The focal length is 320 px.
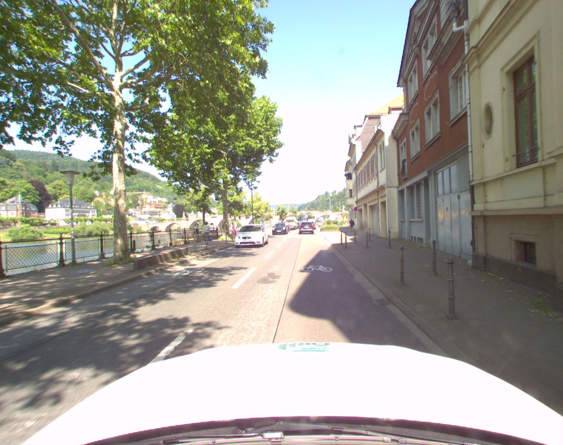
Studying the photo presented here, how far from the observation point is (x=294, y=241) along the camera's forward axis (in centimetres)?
2312

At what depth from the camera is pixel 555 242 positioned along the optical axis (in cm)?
449

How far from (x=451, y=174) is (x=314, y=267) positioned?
6.22m

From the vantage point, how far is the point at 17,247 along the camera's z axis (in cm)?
1126

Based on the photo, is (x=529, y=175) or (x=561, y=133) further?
(x=529, y=175)

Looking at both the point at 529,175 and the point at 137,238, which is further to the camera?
the point at 137,238

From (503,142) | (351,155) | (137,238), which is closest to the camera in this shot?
(503,142)

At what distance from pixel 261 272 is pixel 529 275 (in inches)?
257

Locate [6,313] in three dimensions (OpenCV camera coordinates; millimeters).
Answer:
(-4777, 1572, 5888)

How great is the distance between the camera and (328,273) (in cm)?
911

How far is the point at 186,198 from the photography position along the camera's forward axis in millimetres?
39926

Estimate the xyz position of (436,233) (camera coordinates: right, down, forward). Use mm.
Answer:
(6759, 486, 13442)

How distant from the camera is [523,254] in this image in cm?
648

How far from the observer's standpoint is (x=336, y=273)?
9.18 metres

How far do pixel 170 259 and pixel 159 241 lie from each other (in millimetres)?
8843

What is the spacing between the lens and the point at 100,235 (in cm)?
1551

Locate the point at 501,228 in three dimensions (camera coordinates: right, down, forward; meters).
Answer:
(5.07, 0.13, 7.05)

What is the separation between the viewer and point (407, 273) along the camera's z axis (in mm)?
8250

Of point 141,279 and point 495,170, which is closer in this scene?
point 495,170

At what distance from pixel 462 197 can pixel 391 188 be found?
11922 mm

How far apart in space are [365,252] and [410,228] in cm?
643

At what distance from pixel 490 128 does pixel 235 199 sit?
44.9 m

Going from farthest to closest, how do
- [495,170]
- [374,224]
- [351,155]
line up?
[351,155]
[374,224]
[495,170]
